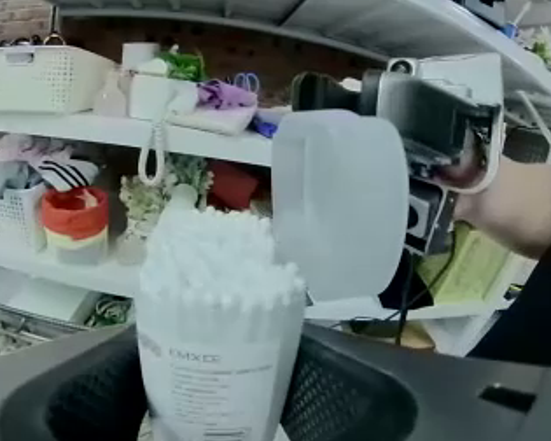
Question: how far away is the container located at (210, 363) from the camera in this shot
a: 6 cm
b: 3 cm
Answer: a

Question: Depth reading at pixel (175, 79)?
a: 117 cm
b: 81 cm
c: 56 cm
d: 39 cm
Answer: c

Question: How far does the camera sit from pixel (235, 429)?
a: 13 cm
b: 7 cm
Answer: b

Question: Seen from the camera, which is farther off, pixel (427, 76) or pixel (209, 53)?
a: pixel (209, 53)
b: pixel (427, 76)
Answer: a

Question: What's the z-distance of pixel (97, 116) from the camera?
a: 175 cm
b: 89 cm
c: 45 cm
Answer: c

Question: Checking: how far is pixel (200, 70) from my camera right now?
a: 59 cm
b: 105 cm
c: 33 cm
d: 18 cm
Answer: a

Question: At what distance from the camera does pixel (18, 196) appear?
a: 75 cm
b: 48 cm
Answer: b

